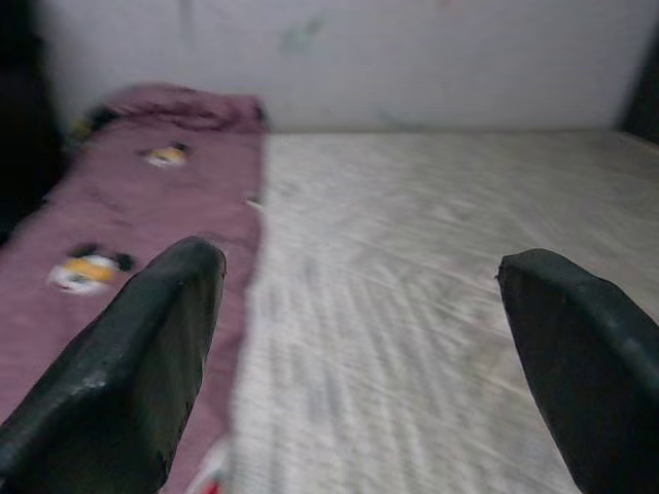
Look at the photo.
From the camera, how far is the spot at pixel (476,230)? Roughly 0.865 m from the viewpoint.
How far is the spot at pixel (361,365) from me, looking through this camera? Roughly 0.559 m.
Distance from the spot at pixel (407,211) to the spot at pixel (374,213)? It comes to 0.075 m.
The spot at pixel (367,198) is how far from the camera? 0.967 m or so.
